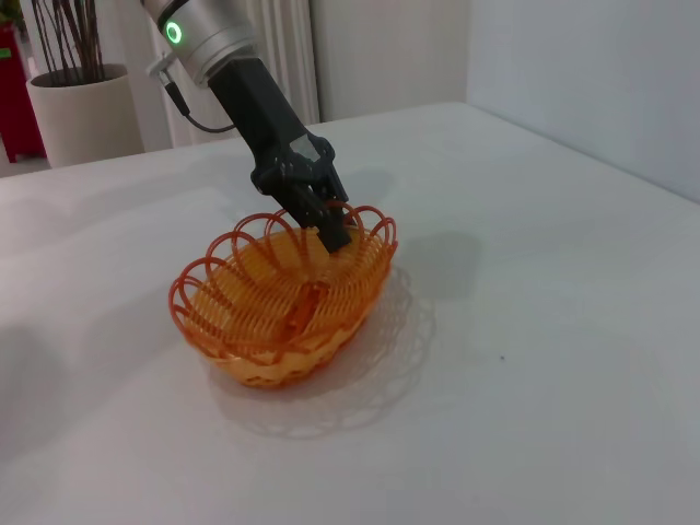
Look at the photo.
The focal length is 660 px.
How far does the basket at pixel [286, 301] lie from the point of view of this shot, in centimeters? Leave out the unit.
42.5
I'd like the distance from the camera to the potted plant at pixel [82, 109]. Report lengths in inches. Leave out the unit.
71.9
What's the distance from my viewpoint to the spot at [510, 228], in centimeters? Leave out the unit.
52.5
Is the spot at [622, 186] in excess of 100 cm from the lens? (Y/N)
N
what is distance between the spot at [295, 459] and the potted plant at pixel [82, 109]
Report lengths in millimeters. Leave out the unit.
1749
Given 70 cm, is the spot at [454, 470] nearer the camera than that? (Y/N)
Y
